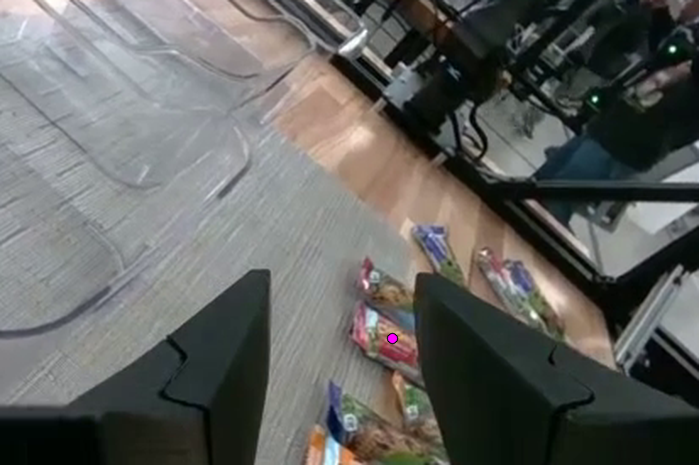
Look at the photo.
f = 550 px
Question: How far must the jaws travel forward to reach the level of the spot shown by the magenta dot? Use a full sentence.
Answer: For the fingertips to be even with the spot shown by the magenta dot, the arm must advance 22.6 centimetres.

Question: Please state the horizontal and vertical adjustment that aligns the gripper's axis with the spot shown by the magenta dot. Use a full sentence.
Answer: The alignment correction needed for the spot shown by the magenta dot in the gripper's frame is 5.1 centimetres right and 15.9 centimetres down.

